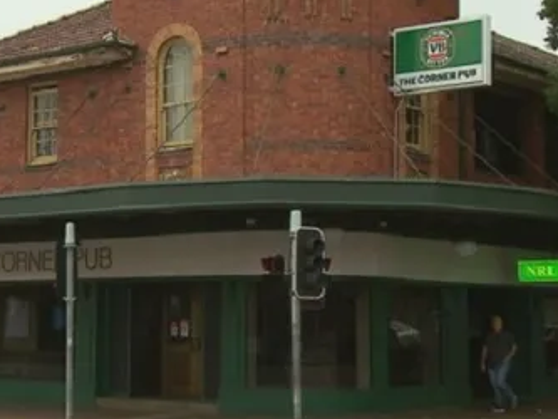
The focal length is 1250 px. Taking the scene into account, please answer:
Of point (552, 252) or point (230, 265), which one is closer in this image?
point (230, 265)

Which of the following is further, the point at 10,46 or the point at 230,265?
the point at 10,46

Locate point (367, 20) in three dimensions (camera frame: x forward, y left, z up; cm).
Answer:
(2175, -152, 325)

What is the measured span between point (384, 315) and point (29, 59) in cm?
829

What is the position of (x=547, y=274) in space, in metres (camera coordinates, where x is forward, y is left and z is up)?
(21.30, -4.43, -1.07)

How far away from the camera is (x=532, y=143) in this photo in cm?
2654

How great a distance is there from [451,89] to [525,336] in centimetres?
658

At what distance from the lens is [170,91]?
22621mm

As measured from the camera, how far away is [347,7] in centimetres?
2165

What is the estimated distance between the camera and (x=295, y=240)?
17.5 metres

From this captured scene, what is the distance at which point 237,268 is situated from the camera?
20843 mm

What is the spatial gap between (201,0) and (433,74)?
428 centimetres

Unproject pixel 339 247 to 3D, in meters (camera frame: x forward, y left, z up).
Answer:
(20.92, -0.99, -0.62)

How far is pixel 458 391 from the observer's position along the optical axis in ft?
77.4

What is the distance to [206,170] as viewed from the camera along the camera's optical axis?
21.7 meters

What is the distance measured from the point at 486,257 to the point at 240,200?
6.95 metres

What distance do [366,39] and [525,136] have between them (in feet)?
20.3

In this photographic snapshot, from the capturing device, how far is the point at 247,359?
21.0m

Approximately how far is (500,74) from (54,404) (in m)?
10.6

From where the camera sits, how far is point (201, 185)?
1886 cm

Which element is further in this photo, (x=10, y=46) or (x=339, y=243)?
(x=10, y=46)
